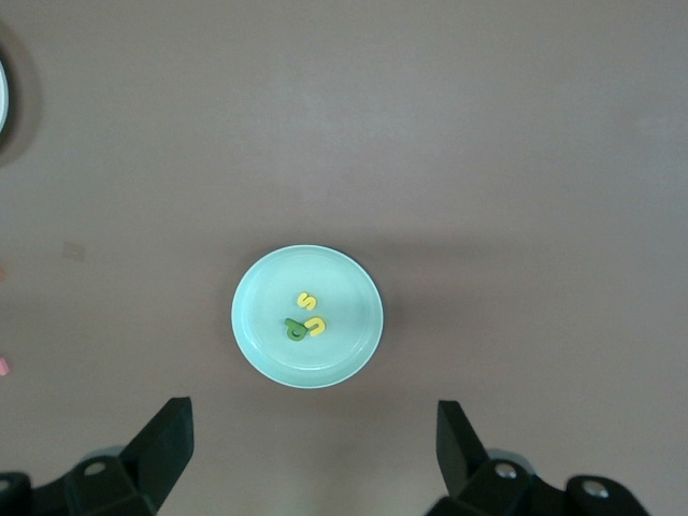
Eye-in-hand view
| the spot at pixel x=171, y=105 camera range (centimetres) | 52.0 |
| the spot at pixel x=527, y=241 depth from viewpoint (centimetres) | 54.4 |
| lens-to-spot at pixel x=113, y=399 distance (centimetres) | 60.0 |
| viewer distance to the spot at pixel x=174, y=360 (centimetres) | 58.8 |
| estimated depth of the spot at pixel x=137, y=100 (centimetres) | 51.9 |
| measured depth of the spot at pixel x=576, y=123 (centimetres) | 51.5 |
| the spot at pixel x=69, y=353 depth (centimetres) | 58.8 |
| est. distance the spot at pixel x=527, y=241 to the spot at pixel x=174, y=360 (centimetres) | 51.1 |
